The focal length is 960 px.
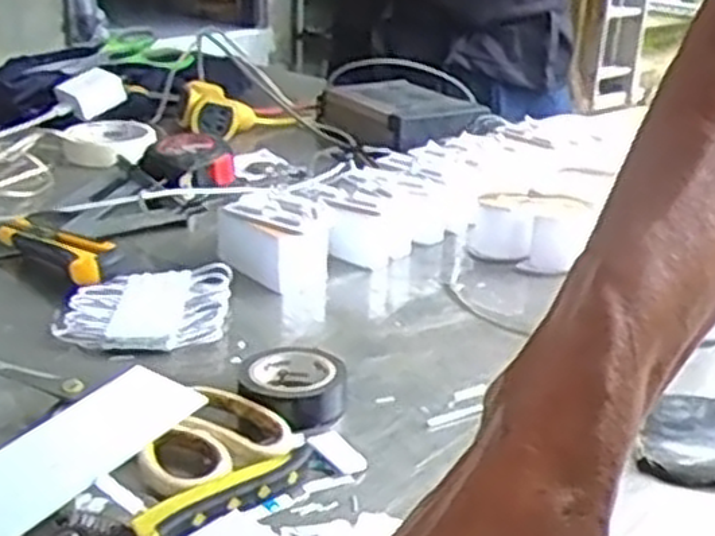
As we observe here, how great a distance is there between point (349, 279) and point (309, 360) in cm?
16.5

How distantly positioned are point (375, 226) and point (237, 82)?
62.9 centimetres

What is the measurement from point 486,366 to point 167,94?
681 mm

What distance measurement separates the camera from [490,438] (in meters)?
0.291

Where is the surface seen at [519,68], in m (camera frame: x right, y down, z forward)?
(0.216, -0.268, 1.284)

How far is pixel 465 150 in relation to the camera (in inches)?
33.87

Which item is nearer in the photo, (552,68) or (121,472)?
(121,472)

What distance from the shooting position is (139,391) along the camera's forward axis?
0.500 metres

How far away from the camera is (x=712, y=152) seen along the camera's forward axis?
1.033 feet

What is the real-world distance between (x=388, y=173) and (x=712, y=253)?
19.33 inches

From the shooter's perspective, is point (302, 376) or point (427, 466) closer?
point (427, 466)

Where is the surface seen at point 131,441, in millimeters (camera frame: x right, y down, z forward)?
(-111, 85, 465)

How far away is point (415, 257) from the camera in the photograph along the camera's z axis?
756mm

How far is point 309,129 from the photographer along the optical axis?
3.638 ft

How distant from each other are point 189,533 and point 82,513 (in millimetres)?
52

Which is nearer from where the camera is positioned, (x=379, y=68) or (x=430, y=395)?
(x=430, y=395)

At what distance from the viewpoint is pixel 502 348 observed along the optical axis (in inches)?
23.92

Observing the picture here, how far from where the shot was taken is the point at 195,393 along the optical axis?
19.60 inches

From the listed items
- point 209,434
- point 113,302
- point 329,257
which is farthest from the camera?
point 329,257

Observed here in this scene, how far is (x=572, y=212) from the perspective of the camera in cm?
71.4

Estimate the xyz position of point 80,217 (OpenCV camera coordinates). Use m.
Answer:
(-0.224, -0.041, 0.769)

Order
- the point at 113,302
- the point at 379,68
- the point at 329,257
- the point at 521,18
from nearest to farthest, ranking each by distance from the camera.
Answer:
the point at 113,302
the point at 329,257
the point at 379,68
the point at 521,18

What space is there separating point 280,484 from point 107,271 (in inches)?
10.20
